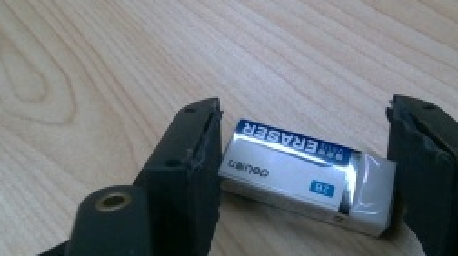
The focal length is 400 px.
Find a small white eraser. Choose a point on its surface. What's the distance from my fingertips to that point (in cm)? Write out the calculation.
Where the fingertips would meet: pixel (305, 122), depth ≈ 11.2 cm
Small white eraser: pixel (298, 171), depth ≈ 8.3 cm
Forward = object depth - fingertip depth = 8.3 - 11.2 = -2.9 cm
Right of the fingertips ≈ -0.4 cm
Down from the fingertips ≈ 0.9 cm
Straight-line distance = √(forward² + right² + down²) = √((-2.9)² + (-0.4)² + 0.9²) = 3.1 cm
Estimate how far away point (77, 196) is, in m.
0.11
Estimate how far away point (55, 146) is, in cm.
11.5
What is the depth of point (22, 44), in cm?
13.5
